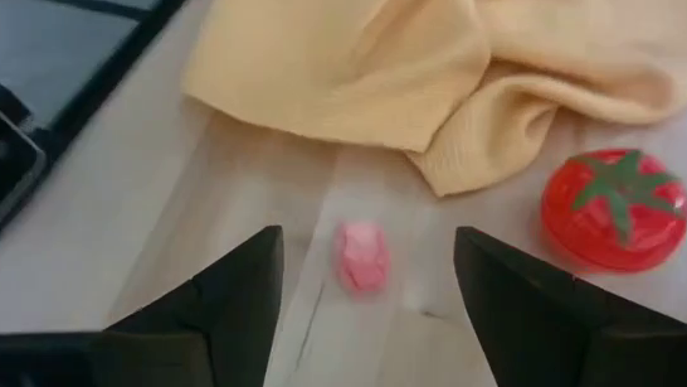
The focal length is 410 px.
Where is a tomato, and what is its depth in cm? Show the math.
Location: (615, 201)
Endpoints: (615, 149), (615, 270)
Apparent size = 270 - 149 = 121 px
Real size ≈ 5.1 cm
Depth = focal length × real size / apparent size = 410 × 5.1 / 121 = 17.3 cm
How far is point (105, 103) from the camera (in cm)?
23.8
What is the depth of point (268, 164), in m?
0.220
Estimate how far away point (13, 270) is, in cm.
18.3
